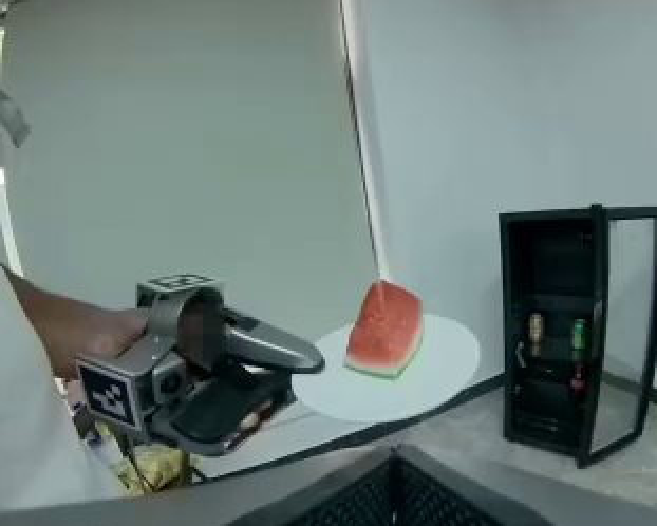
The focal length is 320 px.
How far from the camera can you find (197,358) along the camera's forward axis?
24.6 cm

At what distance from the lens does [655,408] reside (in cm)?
98.3

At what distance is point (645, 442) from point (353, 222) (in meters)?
1.78

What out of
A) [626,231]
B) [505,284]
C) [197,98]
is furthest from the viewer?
[197,98]

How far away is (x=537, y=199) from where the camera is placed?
155.2 centimetres

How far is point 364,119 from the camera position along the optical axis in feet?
4.97

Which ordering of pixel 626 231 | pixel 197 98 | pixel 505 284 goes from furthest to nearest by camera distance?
pixel 197 98 → pixel 505 284 → pixel 626 231

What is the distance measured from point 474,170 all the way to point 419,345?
1506mm

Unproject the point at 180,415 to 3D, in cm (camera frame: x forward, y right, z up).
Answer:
(22.2, -11.5, -10.9)

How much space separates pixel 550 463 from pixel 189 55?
2.45 metres

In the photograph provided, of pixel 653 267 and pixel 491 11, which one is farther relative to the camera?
pixel 491 11

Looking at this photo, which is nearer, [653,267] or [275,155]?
[653,267]

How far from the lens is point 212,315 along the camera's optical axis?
26.5 centimetres

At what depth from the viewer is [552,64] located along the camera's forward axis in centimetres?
134.7

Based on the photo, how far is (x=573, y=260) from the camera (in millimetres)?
1087

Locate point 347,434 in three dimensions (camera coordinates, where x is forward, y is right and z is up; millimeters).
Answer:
(1442, 67, -837)

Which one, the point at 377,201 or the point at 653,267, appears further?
the point at 377,201

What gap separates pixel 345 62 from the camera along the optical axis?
1.52 meters

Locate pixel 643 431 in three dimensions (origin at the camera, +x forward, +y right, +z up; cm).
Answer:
(90.3, 143.6, -78.1)

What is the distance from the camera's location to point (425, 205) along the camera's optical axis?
1.45 metres

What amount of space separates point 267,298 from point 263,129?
783 millimetres

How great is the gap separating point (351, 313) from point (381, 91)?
107.6 centimetres

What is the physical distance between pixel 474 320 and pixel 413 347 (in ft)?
4.88
